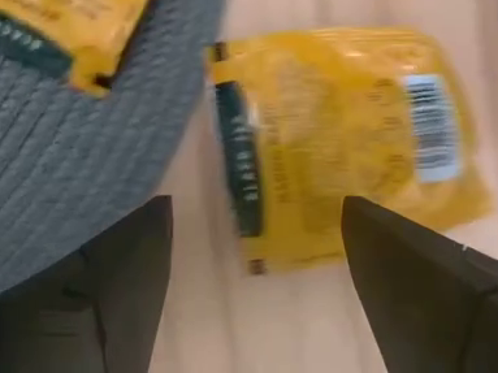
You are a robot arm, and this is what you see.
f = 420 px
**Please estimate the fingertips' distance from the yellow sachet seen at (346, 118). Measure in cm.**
about 3.5 cm

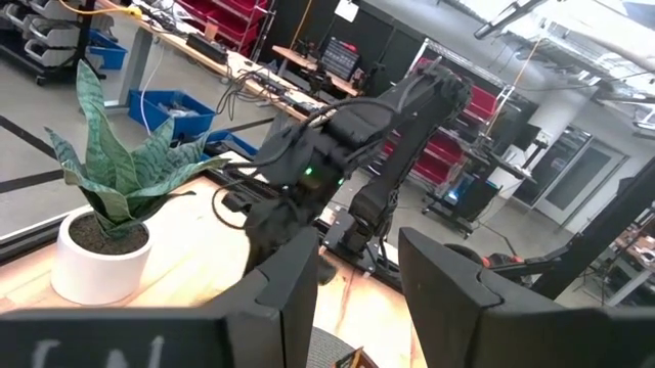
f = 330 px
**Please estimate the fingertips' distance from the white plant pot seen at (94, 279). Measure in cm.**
about 37.8 cm

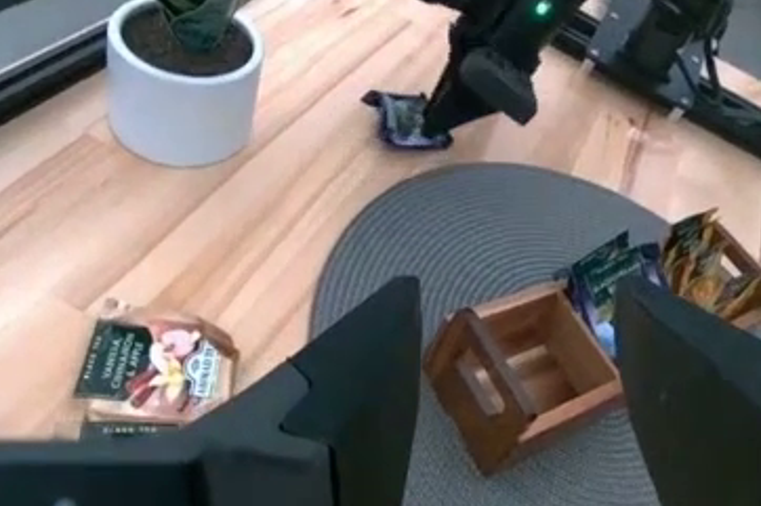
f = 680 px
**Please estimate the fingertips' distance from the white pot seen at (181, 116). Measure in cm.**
about 37.0 cm

